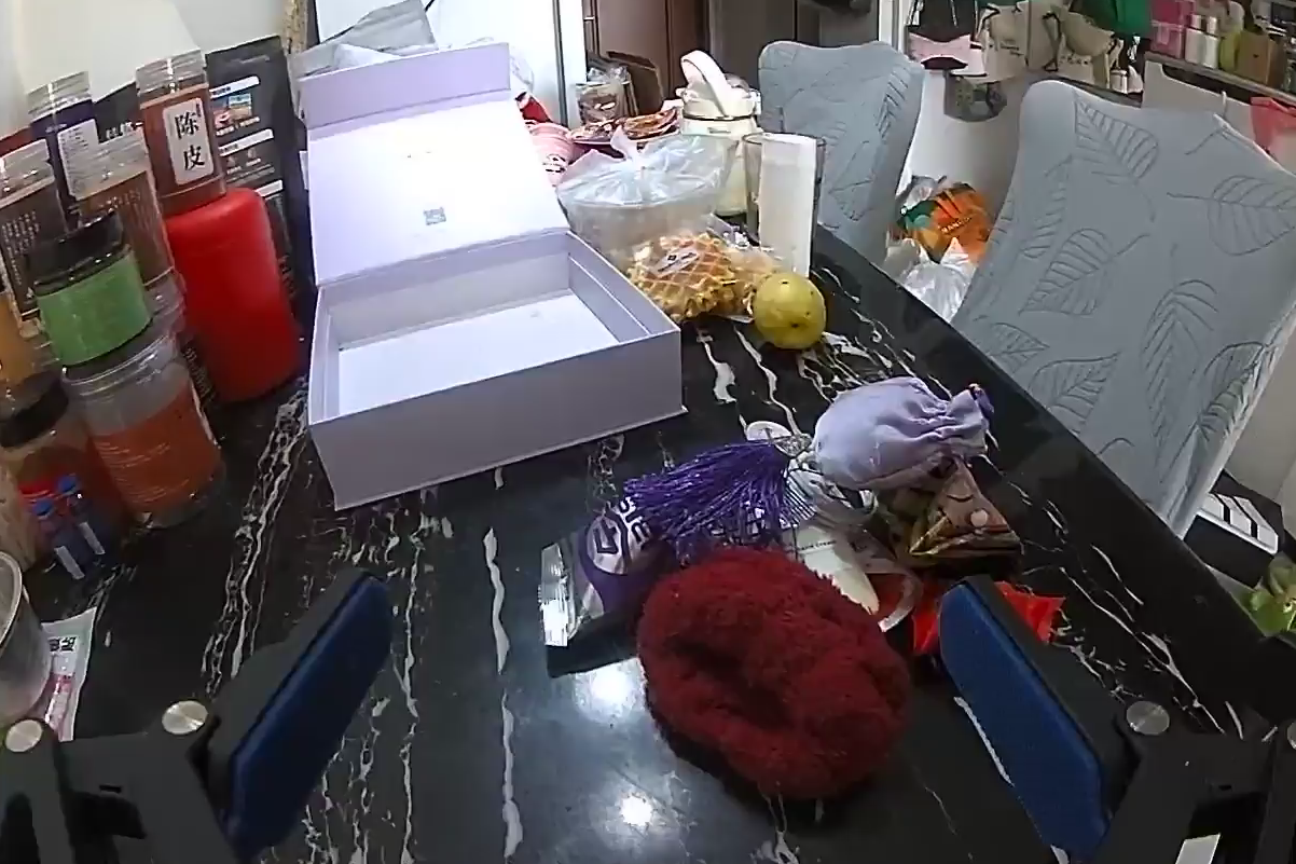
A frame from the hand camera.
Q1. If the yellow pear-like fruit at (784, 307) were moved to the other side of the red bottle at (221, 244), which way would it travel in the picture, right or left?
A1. left

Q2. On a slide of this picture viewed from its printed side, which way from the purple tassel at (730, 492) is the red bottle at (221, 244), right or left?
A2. left

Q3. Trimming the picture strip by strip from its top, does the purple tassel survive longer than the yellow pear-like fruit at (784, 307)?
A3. yes

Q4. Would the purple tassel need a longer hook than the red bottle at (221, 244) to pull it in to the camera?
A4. no

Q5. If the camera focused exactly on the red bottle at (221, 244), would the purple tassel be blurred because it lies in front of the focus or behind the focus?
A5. in front of the focus

